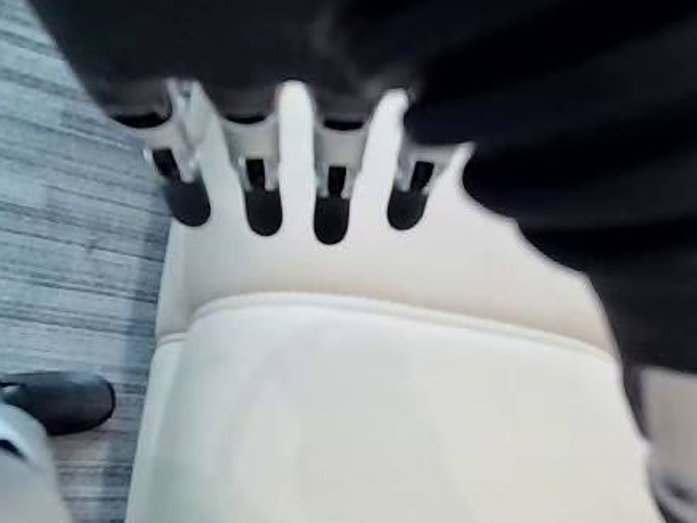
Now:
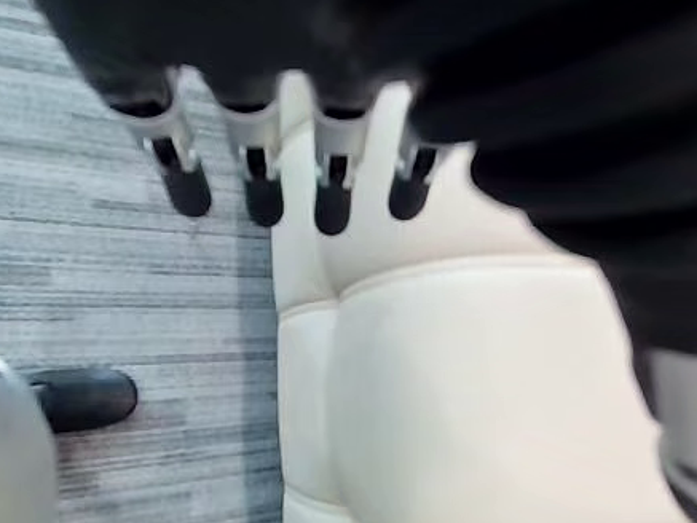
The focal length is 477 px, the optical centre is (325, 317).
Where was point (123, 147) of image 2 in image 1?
[27, 148]
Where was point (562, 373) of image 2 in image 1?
[372, 449]
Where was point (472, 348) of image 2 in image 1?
[269, 404]
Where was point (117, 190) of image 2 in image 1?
[11, 191]
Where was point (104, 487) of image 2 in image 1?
out of view
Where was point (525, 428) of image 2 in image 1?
[314, 513]
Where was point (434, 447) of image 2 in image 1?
out of view
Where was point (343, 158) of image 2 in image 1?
on the gripper
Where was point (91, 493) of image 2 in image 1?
out of view
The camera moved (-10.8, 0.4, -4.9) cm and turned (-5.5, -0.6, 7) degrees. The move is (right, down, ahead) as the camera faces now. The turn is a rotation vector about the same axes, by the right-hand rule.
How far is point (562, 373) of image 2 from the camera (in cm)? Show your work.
Match in image 1: (372, 449)
Lens distortion: small
Without the rotation = (372, 449) rotated by (5.5, 0.6, -7) degrees = (389, 394)
Disparity in x = 389 − 562 = -173 px
Pixels from centre = 389 − 325 = 64 px
Depth = (focal length × move right − pixels from centre × move ahead) ÷ disparity = (477 × (-10.8) − 64 × (-4.9)) ÷ (-173) = (-5151.6 − (-313.6)) ÷ (-173) = -4838 ÷ (-173) = 28.0 cm
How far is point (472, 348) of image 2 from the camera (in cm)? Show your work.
Match in image 1: (269, 404)
Lens distortion: small
Without the rotation = (269, 404) rotated by (5.5, 0.6, -7) degrees = (283, 363)
Disparity in x = 283 − 472 = -189 px
Pixels from centre = 283 − 325 = -42 px
Depth = (focal length × move right − pixels from centre × move ahead) ÷ disparity = (477 × (-10.8) − (-42) × (-4.9)) ÷ (-189) = (-5151.6 − 205.8) ÷ (-189) = -5357.4 ÷ (-189) = 28.3 cm
